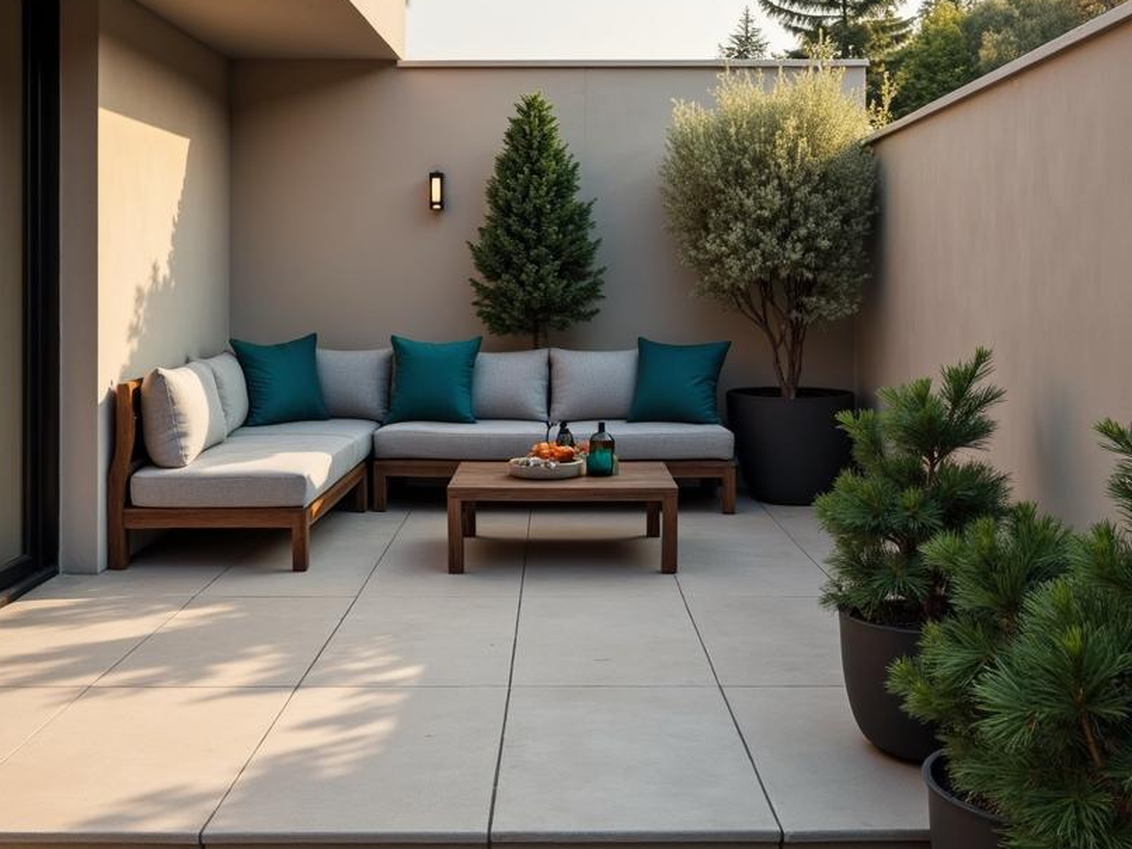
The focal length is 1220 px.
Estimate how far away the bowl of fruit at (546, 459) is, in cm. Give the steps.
Opposite edges: (508, 463), (585, 460)
Actual span ≈ 34.7 cm
Apparent span = sqrt((585 - 508)^2 + (463 - 460)^2) = 77 px
Depth = focal length * actual span / apparent span = 1220 * 34.7 / 77 = 549.8 cm
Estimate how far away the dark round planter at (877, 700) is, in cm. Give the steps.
Opposite edges: (840, 612), (920, 766)
Actual span ≈ 44.3 cm
Apparent span = sqrt((920 - 840)^2 + (766 - 612)^2) = 174 px
Depth = focal length * actual span / apparent span = 1220 * 44.3 / 174 = 310.6 cm
